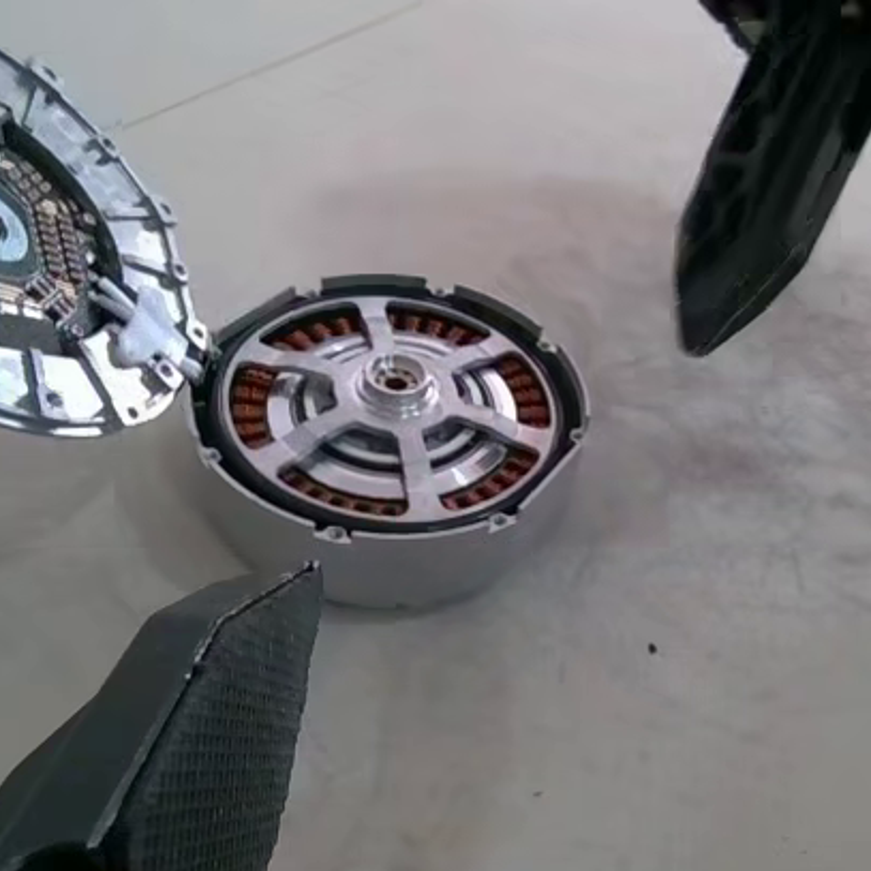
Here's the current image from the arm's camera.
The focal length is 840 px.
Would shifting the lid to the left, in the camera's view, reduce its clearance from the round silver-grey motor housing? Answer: No
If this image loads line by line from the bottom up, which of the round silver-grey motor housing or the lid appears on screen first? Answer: The round silver-grey motor housing
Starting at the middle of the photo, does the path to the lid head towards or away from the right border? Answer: Away from
